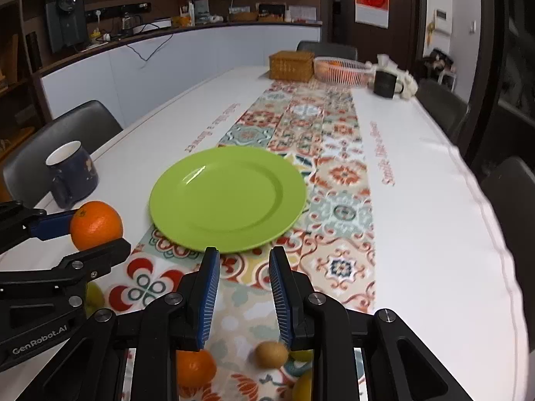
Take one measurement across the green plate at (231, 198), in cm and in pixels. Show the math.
Actual span ≈ 21.4 cm
Edge pixels: (149, 210), (305, 188)
Span in pixels = √((305 − 149)² + (210 − 188)²) = 158 px
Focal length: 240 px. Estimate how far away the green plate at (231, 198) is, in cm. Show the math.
Depth = focal length × actual span ÷ span in pixels = 240 × 21.4 ÷ 158 = 32.5 cm
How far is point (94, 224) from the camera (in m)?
0.132
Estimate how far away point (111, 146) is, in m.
0.505
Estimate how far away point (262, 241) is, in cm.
25.6
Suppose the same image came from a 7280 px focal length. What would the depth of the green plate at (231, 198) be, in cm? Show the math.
Depth = focal length × actual span ÷ span in pixels = 7280 × 21.4 ÷ 158 = 986.0 cm
